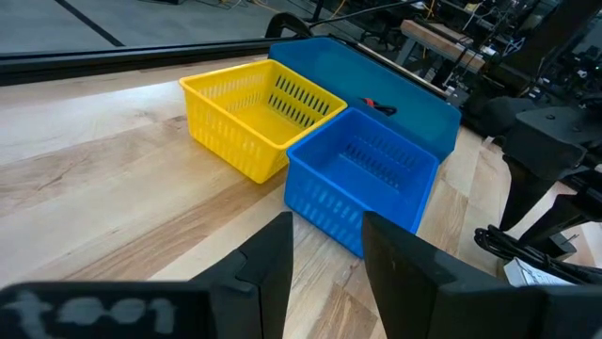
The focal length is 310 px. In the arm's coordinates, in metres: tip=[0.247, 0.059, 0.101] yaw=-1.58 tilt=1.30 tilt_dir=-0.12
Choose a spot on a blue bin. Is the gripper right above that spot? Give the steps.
Blue bin: at (360, 170)
Spot straight below the gripper: below the image
Offset right in the image ≈ 0.100 m
Offset up in the image ≈ 0.211 m
Image right, in the arm's axes = (cos(yaw), sin(yaw)) = (cos(-1.58), sin(-1.58)) = (-0.009, -1.000)
Image up, in the arm's axes = (-sin(yaw), cos(yaw)) = (1.000, -0.009)
Move = offset right · image right + offset up · image up = 0.100 · (-0.009, -1.000) + 0.211 · (1.000, -0.009) = (0.210, -0.102) m
Target = tip + move = (0.247, 0.059) + (0.210, -0.102) = (0.457, -0.043) m
Length of the move = √(0.210² + (-0.102)²) = 0.233 m
Lined up (within 0.02 m)? 0.233 ≥ 0.02, so no
